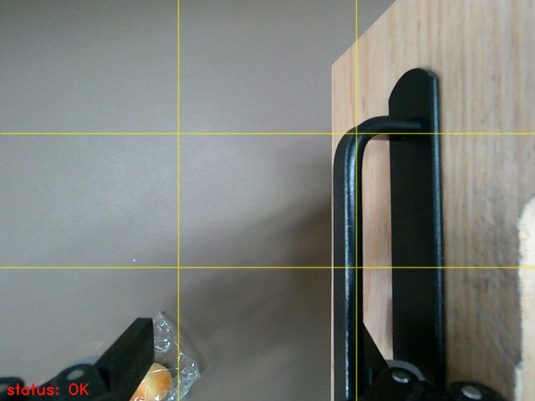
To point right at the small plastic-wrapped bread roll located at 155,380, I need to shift 0.103 m left and 0.149 m down.
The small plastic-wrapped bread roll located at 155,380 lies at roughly 0.324 m from the camera.
